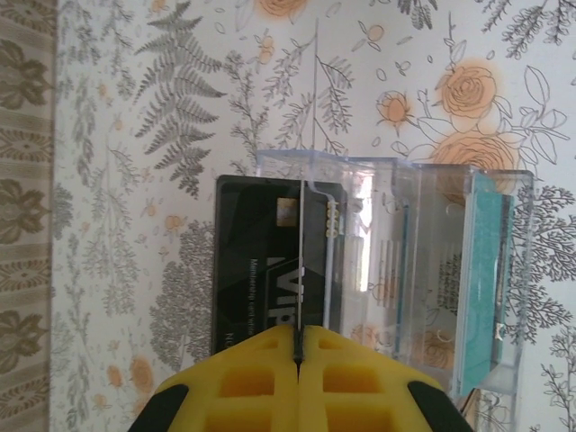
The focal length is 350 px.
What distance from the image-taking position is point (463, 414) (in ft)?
0.605

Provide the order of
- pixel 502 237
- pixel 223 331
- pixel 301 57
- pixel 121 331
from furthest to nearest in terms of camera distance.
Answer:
pixel 121 331
pixel 301 57
pixel 502 237
pixel 223 331

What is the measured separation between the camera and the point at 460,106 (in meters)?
0.188

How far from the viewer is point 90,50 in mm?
335

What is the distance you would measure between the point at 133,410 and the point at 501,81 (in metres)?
0.379

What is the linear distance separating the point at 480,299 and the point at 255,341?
0.368 ft

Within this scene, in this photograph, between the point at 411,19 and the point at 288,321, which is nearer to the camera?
the point at 288,321

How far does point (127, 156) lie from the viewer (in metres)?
0.313

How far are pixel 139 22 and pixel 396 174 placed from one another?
260 millimetres

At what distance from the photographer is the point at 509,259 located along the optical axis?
7.03 inches

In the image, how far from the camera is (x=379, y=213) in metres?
0.209

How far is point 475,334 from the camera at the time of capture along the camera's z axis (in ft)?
0.489

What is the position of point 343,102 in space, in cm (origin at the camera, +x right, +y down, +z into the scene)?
(3.3, -7.1, 21.9)

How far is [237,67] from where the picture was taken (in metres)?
0.255

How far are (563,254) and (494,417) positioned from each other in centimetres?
9.2

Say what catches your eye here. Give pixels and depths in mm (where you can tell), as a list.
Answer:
- clear tray (396, 166)
- black credit card (256, 270): 131 mm

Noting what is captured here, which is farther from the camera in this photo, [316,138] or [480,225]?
[316,138]

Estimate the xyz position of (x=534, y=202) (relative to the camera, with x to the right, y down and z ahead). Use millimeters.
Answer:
(121, -7, 173)
